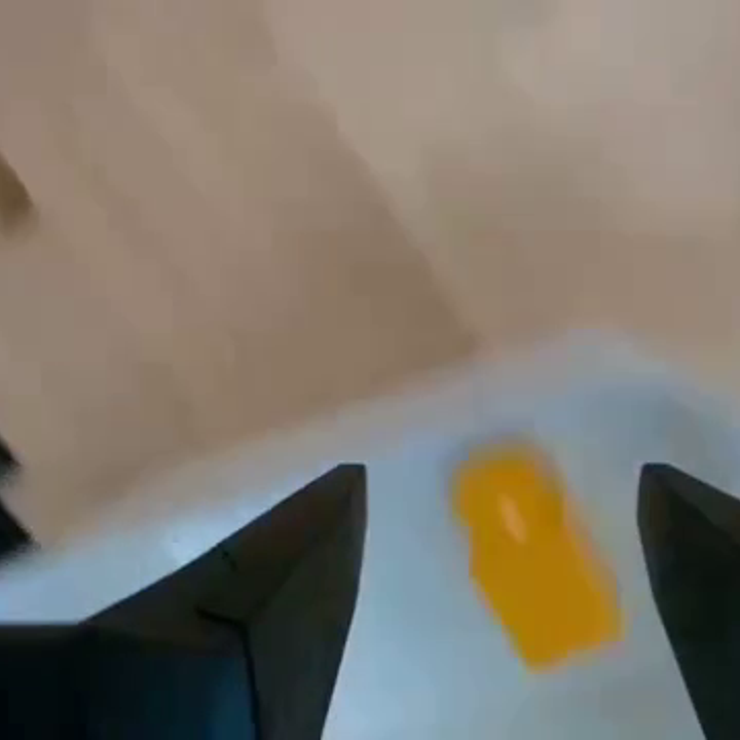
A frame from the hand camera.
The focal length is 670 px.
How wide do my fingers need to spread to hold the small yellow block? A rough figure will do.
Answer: 38 mm
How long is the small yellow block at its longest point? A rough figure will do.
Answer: 71 mm
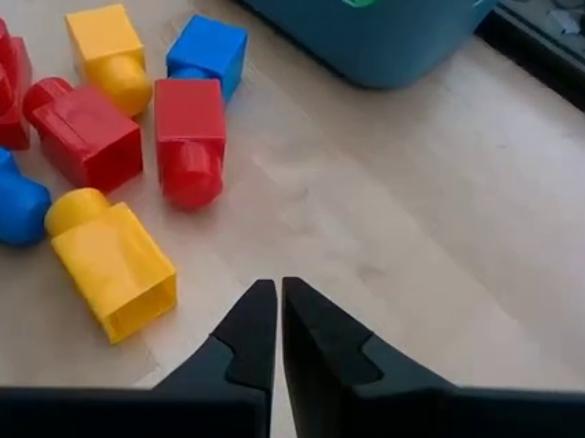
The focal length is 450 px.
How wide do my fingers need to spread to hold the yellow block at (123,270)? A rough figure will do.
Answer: 31 mm
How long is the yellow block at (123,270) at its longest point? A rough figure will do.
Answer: 59 mm
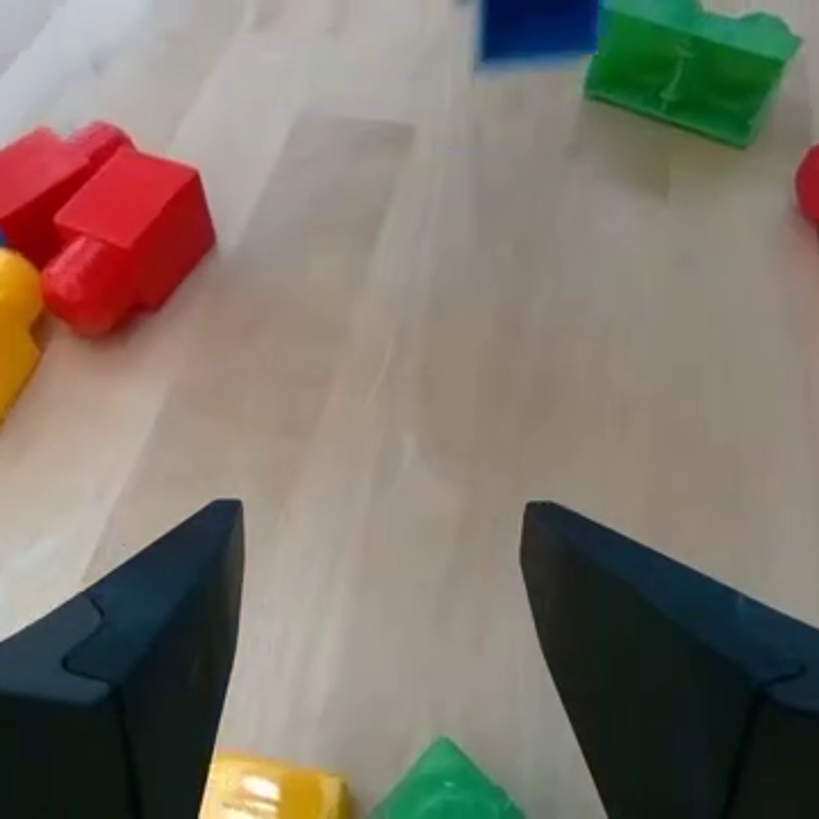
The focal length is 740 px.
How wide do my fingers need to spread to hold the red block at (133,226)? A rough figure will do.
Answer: 42 mm
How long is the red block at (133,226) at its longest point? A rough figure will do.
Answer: 62 mm
